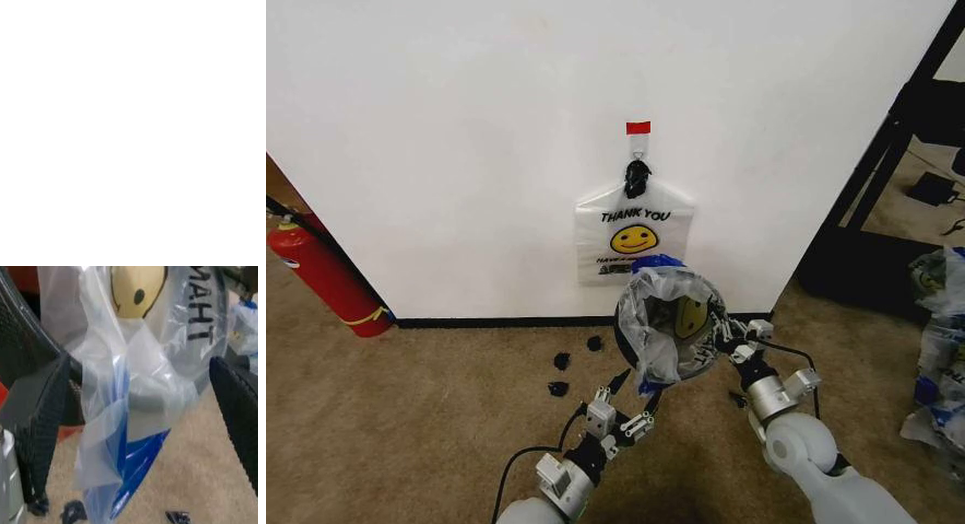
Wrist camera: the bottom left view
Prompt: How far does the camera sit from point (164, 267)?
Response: 287mm

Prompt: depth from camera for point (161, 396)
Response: 180mm

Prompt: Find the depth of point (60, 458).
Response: 606mm

